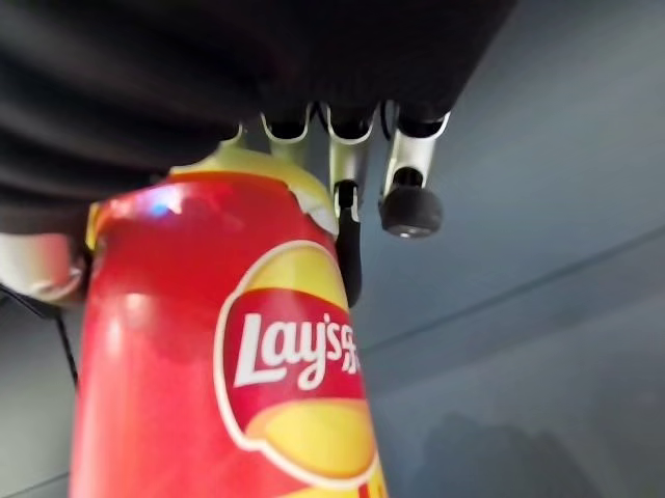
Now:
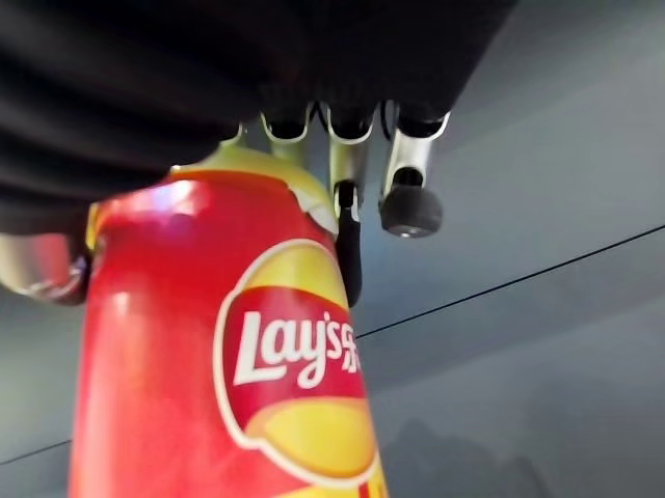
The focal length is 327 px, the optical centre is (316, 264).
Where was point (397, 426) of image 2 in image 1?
[477, 401]
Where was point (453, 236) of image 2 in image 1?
[523, 222]
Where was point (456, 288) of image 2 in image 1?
[528, 274]
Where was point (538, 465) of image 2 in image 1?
[612, 426]
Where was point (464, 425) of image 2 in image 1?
[542, 397]
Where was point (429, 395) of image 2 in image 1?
[506, 373]
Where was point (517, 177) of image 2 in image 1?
[588, 158]
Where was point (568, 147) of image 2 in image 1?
[640, 124]
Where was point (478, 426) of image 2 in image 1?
[555, 397]
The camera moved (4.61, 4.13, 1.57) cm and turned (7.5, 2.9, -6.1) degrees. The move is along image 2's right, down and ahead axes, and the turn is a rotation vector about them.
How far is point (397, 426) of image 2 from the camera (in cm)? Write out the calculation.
Match in image 1: (477, 401)
Lens distortion: small
Without the rotation = (477, 401) rotated by (-7.5, -2.9, 6.1) degrees = (449, 467)
Disparity in x = 449 - 397 = 52 px
Pixels from centre = 449 - 316 = 133 px
Depth = (focal length * move right - pixels from centre * move ahead) / disparity = (327 * 4.61 - 133 * 1.57) / 52 = (1507.47 - 208.81) / 52 = 1298.66 / 52 = 25.0 cm
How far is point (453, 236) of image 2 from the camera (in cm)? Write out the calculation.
Match in image 1: (523, 222)
Lens distortion: small
Without the rotation = (523, 222) rotated by (-7.5, -2.9, 6.1) degrees = (501, 286)
Disparity in y = 286 - 236 = 50 px
Pixels from centre = 286 - 264 = 22 px
Depth = (focal length * move down - pixels from centre * move ahead) / disparity = (327 * 4.13 - 22 * 1.57) / 50 = (1350.51 - 34.54) / 50 = 1315.97 / 50 = 26.3 cm
